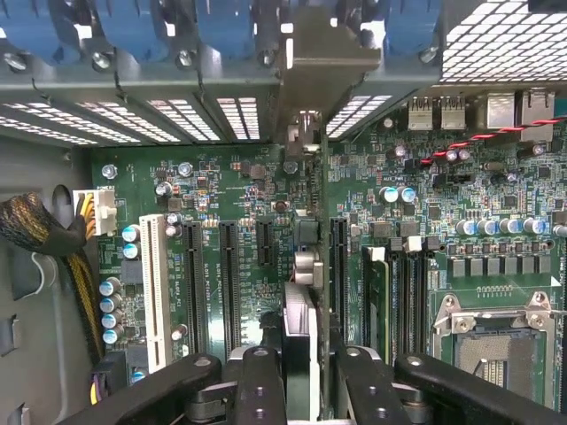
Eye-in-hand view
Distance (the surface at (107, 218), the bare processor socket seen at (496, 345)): 23.5cm.
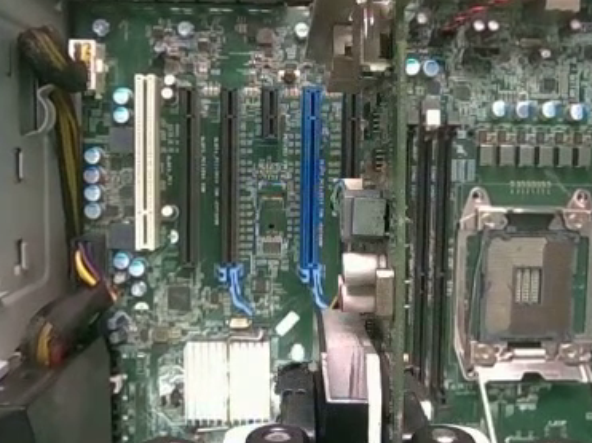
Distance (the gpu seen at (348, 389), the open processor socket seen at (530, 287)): 23.7cm.
